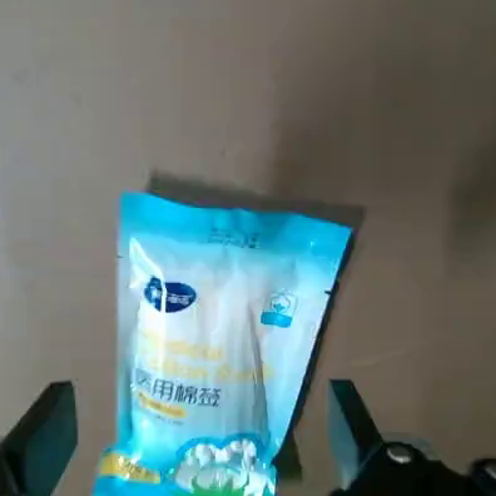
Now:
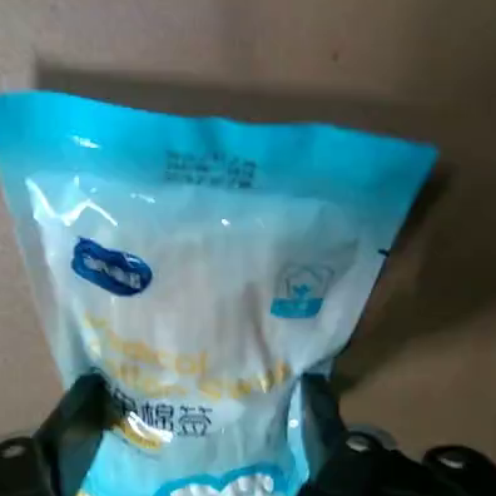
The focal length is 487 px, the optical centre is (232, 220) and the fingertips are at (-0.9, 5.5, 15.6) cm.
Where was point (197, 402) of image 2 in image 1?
[212, 384]
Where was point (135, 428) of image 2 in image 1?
[170, 403]
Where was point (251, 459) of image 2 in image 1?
[242, 427]
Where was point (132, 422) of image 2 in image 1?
[168, 399]
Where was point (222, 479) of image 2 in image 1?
[224, 440]
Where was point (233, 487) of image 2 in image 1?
[228, 449]
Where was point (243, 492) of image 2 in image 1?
[235, 453]
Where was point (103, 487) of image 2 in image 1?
[138, 448]
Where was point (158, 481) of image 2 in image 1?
[183, 438]
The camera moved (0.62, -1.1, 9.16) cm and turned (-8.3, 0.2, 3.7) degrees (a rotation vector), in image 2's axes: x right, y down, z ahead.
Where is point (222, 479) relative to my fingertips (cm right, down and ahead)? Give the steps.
Same point in image 1: (224, 440)
Lens distortion: small
Without the rotation = (224, 440) rotated by (8.3, -0.2, -3.7) degrees = (234, 360)
Shift in y = 360 − 479 = -119 px
Pixels from centre = 360 − 220 = 140 px
Depth = (focal length × move down − pixels from centre × move ahead) ÷ shift = (487 × (-1.1) − 140 × 9.16) ÷ (-119) = (-535.7 − 1282.4) ÷ (-119) = -1818.1 ÷ (-119) = 15.3 cm
Right of the camera = (x − centre x) × depth ÷ focal length = (222 − 232) × 15.3 ÷ 487 = -0.3 cm
Down from the camera = (y − centre y) × depth ÷ focal length = (479 − 220) × 15.3 ÷ 487 = 8.1 cm
From the fingertips = (right, down, depth) − fingertips = (-0.3, 8.1, 15.3) − (-0.9, 5.5, 15.6) = (0.6, 2.6, -0.3) cm
Between the fingers? no
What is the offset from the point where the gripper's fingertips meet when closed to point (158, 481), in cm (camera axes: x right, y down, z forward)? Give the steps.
Same point in image 1: (183, 438)
Lens distortion: small
Without the rotation = (183, 438) rotated by (8.3, -0.2, -3.7) degrees = (195, 361)
Shift in y = 361 − 481 = -120 px
Pixels from centre = 361 − 220 = 141 px
Depth = (focal length × move down − pixels from centre × move ahead) ÷ shift = (487 × (-1.1) − 141 × 9.16) ÷ (-120) = (-535.7 − 1291.56) ÷ (-120) = -1827.26 ÷ (-120) = 15.2 cm
Right of the camera ≈ -2.3 cm
Down from the camera ≈ 8.3 cm
From the fingertips = (right, down, depth) − fingertips = (-2.3, 8.3, 15.2) − (-0.9, 5.5, 15.6) = (-1.4, 2.8, -0.4) cm
Between the fingers? no
